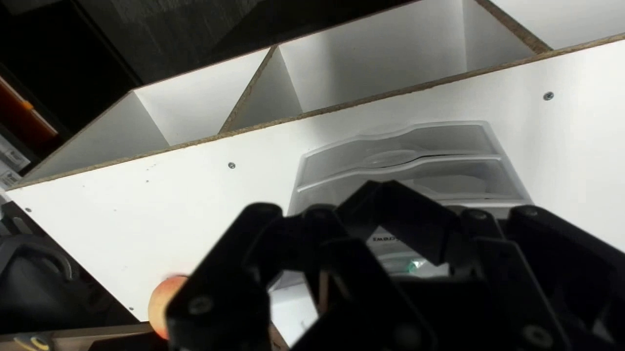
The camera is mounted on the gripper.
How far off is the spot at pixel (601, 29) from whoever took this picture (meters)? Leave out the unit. 0.520
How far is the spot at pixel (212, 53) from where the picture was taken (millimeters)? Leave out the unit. 652
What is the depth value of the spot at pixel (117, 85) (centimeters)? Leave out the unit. 111.8
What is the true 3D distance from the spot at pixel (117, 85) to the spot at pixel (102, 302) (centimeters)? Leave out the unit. 72.5
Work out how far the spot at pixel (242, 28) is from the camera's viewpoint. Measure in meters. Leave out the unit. 0.776
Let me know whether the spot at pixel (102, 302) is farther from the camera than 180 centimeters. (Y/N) N.
